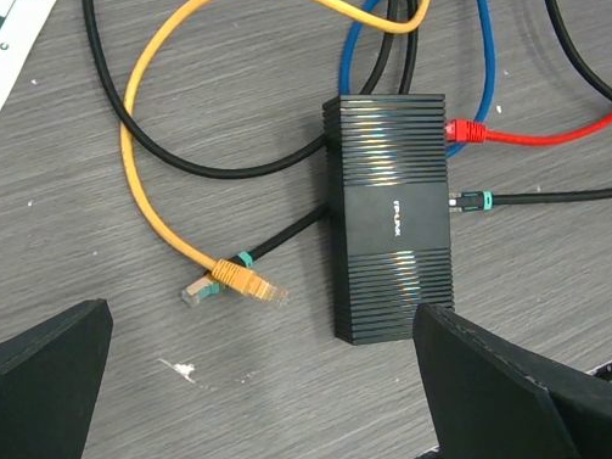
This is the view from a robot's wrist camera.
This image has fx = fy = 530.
<question>Distance, the spot at 482,347 to the spot at 80,117? (Unit: centimetres) Leave out the unit.</question>
<answer>27.2</answer>
<question>Can you tell me which is farther away, the spot at 482,347 or the spot at 506,328?</question>
<answer>spot at 506,328</answer>
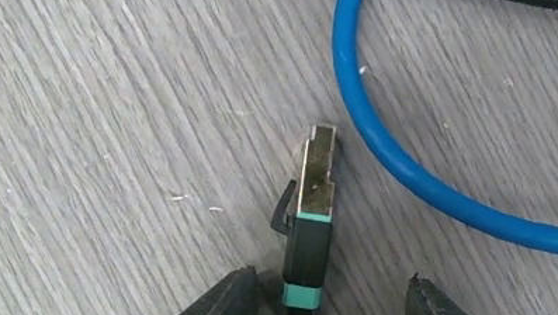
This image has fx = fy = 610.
<question>Distance, the spot at 530,232 to the spot at 531,172? (Unit: centimetres) Leave out the unit.</question>
<answer>2.5</answer>
<question>Can you tell me which is farther away, the spot at 367,14 or the spot at 422,286?</question>
<answer>spot at 367,14</answer>
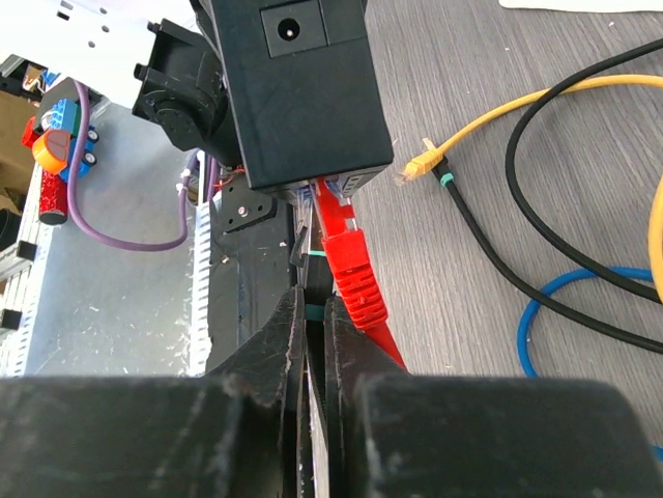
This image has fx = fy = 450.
<question>Distance, the spot at 153,337 to the spot at 288,389? (Unit: centimetres) Leave out the unit.</question>
<answer>46.3</answer>
<question>Can you tell me which is farther away, the spot at 73,305 or the spot at 329,310?</question>
<answer>spot at 73,305</answer>
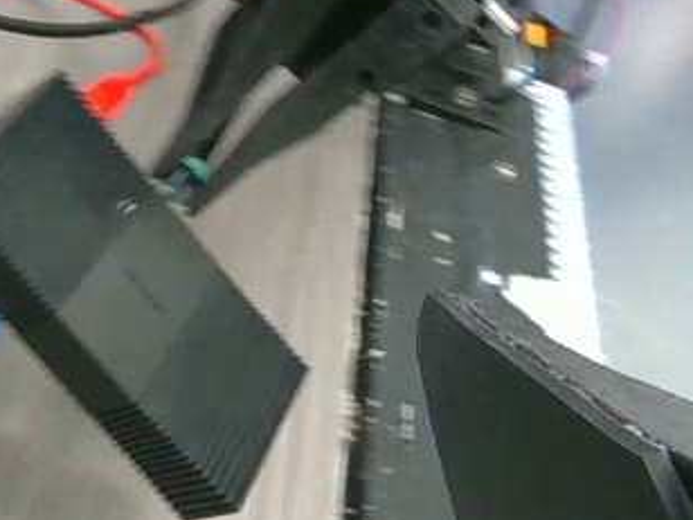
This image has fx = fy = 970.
<question>Distance, the spot at 516,235 to the spot at 448,19? (Unit: centimetres) Leave out the unit.</question>
<answer>27.4</answer>
<question>Can you tell me which is farther away, the spot at 437,93 or the spot at 102,496?</question>
<answer>spot at 437,93</answer>
